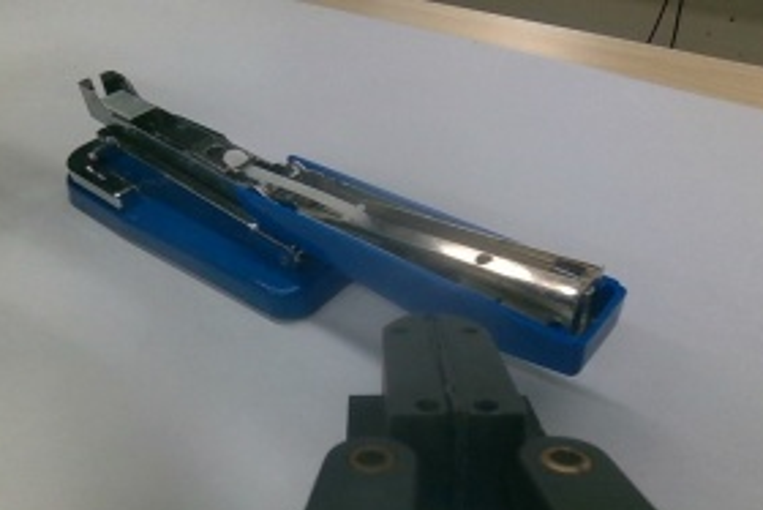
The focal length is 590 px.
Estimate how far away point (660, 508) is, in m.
0.134
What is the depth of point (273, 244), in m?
0.183
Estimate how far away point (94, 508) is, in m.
0.143
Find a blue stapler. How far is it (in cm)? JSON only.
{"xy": [284, 230], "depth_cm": 17.7}
